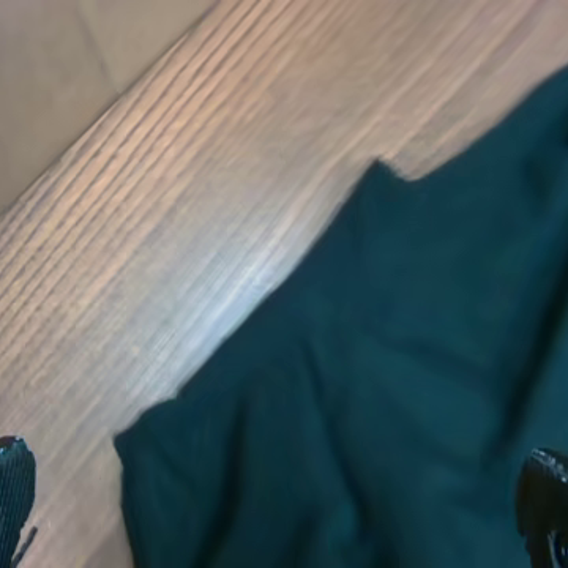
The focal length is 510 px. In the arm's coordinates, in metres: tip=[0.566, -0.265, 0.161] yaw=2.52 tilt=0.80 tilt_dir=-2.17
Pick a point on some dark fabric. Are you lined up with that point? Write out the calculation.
Dark fabric: pixel (527, 302)
Where the gripper would land if lowered straight down: (287, 469)
Gap right in the picture: about 0.125 m
Gap up in the picture: about 0.082 m
Picture right, in the arm's axes = (cos(yaw), sin(yaw)) = (cos(2.52), sin(2.52)) = (-0.813, 0.582)
Picture up, in the arm's axes = (-sin(yaw), cos(yaw)) = (-0.582, -0.813)
Move = gap right * picture right + gap up * picture up = 0.125 * (-0.813, 0.582) + 0.082 * (-0.582, -0.813) = (-0.149, 0.006) m
Goal = tip + move = (0.566, -0.265) + (-0.149, 0.006) = (0.417, -0.259) m
Length of the move = sqrt((-0.149)^2 + 0.006^2) = 0.149 m
Lined up (within 0.02 m)? 0.149 >= 0.02, so no
